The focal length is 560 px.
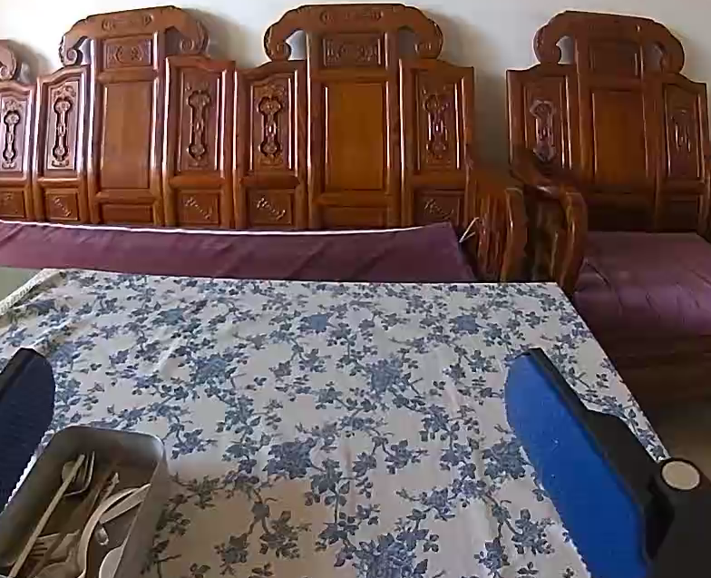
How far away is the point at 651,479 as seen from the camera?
0.251 feet

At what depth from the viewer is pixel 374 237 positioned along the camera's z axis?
1514 mm

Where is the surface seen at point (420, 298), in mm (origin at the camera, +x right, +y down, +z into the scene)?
(110, 18, 947)

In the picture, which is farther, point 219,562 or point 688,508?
point 219,562

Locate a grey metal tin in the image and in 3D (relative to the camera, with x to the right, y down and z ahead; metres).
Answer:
[12,574], at (-0.272, 0.257, 0.362)

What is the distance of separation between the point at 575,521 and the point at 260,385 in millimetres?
648

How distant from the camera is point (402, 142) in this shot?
1.564 metres

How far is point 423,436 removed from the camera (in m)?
0.623

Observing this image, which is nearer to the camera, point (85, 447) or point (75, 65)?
point (85, 447)

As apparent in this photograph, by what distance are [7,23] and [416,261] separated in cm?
162.3

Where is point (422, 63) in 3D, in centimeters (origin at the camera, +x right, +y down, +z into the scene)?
(20.5, -64.3, 151.6)

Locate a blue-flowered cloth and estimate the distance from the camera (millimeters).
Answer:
(374,452), 600 millimeters

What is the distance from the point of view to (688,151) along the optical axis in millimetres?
1517

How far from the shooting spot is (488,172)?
134.3cm

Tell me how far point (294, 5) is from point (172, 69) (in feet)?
1.393

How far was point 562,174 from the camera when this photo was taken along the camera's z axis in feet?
5.127

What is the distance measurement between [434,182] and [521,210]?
0.577 metres

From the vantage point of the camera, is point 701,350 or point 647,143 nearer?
point 701,350

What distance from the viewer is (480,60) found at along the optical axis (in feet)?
5.105
